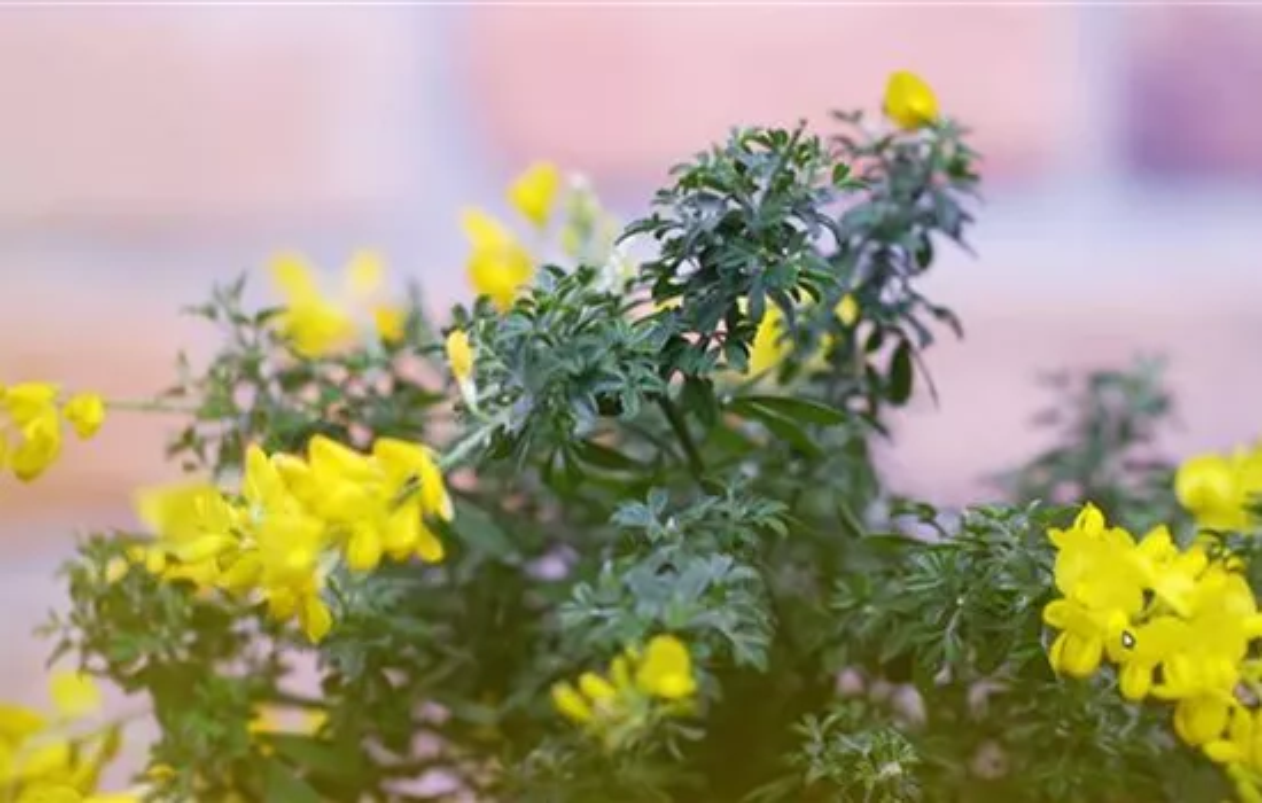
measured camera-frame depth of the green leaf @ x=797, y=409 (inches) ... 23.2
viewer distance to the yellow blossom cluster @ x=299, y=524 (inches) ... 21.0
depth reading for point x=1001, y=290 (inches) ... 39.6
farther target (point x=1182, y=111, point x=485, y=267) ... point x=1182, y=111
